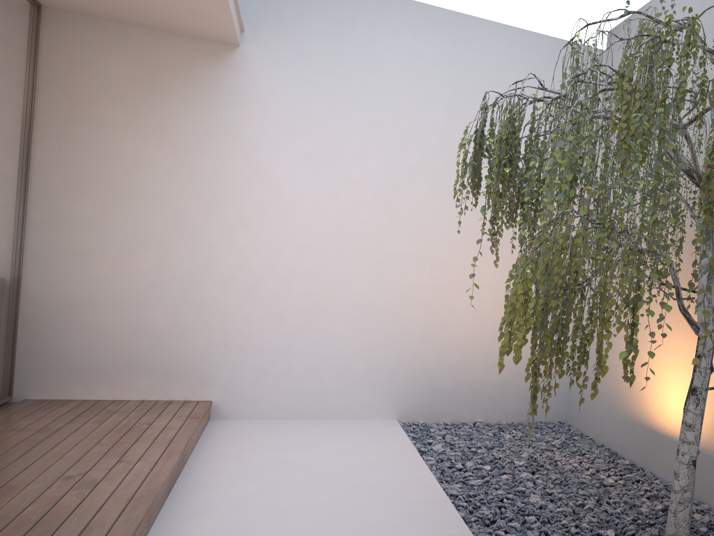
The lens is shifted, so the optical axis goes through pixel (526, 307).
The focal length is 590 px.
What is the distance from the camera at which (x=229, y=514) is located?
2641 millimetres

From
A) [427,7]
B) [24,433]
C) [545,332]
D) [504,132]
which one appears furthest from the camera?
[427,7]

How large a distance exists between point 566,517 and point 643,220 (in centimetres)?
167

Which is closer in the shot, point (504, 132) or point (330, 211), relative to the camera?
point (504, 132)

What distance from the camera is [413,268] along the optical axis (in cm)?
458

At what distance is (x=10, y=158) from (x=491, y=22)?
10.8 ft

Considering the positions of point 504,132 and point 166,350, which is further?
point 166,350

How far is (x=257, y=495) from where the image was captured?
2881 millimetres

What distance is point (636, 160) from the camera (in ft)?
8.46

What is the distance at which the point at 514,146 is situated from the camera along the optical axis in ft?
8.24

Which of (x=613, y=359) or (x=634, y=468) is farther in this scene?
(x=613, y=359)

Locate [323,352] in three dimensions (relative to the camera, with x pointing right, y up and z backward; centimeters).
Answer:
(-148, -34, -438)

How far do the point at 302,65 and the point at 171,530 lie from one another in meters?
3.18

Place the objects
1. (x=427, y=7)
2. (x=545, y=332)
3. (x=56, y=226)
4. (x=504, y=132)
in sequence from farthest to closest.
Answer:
(x=427, y=7) → (x=56, y=226) → (x=504, y=132) → (x=545, y=332)

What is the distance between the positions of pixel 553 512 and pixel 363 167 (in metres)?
2.85

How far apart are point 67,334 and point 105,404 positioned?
0.52 metres

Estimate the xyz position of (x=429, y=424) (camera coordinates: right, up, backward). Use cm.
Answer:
(-73, -94, -471)

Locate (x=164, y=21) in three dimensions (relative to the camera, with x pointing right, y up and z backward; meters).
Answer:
(-2.30, 1.81, -3.72)

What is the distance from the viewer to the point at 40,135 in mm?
3671

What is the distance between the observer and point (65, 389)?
3815 millimetres

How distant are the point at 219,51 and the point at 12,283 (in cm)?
194

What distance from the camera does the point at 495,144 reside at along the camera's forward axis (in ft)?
8.41

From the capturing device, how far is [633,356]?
1.85 meters
